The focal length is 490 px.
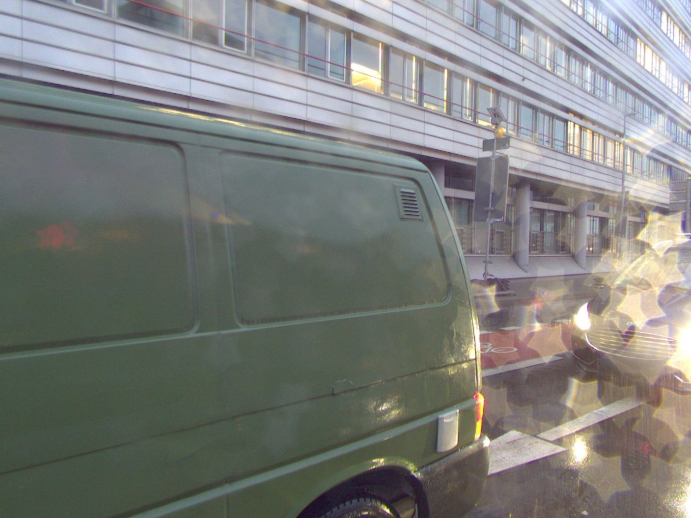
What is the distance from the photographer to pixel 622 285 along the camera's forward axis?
573cm

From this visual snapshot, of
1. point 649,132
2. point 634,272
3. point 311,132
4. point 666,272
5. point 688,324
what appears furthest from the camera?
point 649,132

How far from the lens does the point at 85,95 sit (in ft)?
4.30

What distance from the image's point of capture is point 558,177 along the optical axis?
21.5 meters

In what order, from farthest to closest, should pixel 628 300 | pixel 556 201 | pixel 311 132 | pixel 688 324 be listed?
pixel 556 201 → pixel 628 300 → pixel 688 324 → pixel 311 132

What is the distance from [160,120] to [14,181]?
382mm

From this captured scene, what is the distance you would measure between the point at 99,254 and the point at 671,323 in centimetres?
504

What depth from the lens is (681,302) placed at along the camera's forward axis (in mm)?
4809

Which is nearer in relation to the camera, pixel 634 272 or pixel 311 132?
pixel 311 132

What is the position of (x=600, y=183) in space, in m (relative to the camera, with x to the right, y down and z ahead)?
(13.09, -3.74, 24.04)

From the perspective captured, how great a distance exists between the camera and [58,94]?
1271mm

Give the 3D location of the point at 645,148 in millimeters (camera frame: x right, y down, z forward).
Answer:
(18411, -6542, 28480)

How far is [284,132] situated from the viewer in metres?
1.62

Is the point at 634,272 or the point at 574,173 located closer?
the point at 634,272

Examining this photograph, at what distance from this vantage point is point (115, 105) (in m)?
1.33

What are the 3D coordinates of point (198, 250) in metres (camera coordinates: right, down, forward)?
(-0.37, -0.02, 1.28)

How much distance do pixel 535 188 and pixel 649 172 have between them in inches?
509

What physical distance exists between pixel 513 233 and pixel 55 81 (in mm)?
21713

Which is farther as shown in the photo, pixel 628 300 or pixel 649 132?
pixel 649 132

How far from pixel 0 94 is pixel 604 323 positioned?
5.39 m

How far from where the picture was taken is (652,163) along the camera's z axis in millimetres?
29926

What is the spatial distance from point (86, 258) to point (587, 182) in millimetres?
25961

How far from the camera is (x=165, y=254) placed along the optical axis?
124 cm
